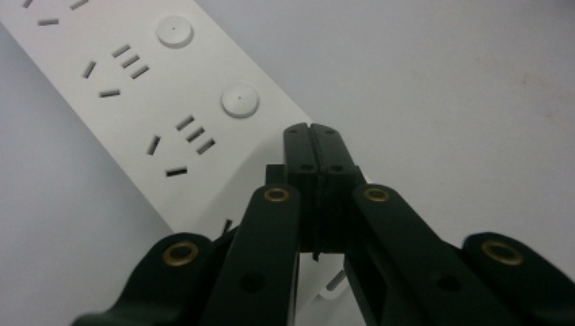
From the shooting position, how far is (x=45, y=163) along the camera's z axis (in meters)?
0.133

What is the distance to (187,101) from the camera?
4.54 inches

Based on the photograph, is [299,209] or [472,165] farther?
[472,165]

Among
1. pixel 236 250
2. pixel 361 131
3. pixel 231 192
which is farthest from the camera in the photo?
pixel 361 131

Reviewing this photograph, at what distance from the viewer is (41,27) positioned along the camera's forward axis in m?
0.118

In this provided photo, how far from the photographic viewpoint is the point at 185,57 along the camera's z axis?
0.121m

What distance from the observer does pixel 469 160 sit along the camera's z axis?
0.504ft

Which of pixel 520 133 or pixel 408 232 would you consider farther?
pixel 520 133

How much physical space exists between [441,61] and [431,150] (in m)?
0.057

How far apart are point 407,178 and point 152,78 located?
0.412 feet

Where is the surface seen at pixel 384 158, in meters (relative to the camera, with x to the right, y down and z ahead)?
(0.050, -0.002, 0.149)

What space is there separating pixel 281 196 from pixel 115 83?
8.5 centimetres

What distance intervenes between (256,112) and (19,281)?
11.9 cm

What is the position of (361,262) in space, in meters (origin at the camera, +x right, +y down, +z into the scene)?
(0.019, 0.025, 0.073)

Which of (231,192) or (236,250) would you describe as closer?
(236,250)

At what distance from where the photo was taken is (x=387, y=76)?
0.163 metres

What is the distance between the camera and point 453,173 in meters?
0.151

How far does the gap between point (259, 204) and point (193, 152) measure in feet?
0.161

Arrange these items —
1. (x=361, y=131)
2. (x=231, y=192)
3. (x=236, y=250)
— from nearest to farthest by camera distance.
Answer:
(x=236, y=250), (x=231, y=192), (x=361, y=131)

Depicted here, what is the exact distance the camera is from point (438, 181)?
14.8cm

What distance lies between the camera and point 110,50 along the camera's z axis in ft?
0.388

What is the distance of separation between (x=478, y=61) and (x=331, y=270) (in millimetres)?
159

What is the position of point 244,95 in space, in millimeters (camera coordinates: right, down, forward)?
(-16, -26, 117)
